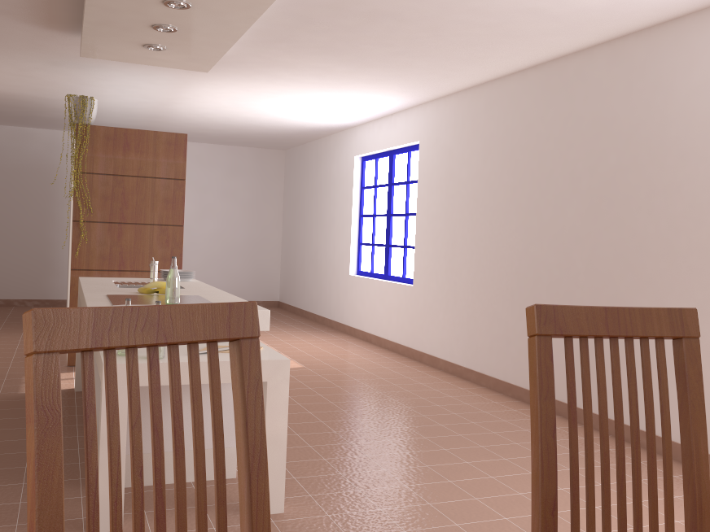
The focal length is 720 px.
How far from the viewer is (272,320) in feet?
31.8

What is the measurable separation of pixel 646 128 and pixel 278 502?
3020 mm

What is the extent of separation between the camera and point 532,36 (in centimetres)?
456

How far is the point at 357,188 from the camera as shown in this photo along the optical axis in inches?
342

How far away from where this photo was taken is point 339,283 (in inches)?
356

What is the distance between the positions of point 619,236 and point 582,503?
1.85 metres

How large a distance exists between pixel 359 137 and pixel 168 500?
6032 millimetres

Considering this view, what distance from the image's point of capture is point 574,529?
4.14 ft

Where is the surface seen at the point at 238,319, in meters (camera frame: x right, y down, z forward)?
(-0.17, 0.08, 1.09)

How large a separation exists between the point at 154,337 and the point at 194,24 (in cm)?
356

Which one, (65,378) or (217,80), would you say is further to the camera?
(217,80)

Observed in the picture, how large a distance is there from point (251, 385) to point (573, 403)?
58 cm

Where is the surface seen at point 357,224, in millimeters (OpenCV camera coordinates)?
(35, -498, 8728)

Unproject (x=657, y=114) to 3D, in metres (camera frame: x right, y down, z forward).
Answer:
(1.78, -0.89, 4.21)

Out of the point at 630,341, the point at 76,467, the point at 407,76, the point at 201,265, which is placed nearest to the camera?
the point at 630,341

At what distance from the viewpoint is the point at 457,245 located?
6.34 m

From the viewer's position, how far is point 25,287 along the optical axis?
10139 millimetres

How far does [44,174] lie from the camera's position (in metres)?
10.2

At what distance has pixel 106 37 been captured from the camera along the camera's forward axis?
452 centimetres

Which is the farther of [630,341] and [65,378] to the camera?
[65,378]

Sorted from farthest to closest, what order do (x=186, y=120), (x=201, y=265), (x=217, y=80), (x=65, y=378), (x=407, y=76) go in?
(x=201, y=265)
(x=186, y=120)
(x=217, y=80)
(x=407, y=76)
(x=65, y=378)

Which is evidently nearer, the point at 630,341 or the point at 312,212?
the point at 630,341

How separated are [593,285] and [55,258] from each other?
8036 millimetres
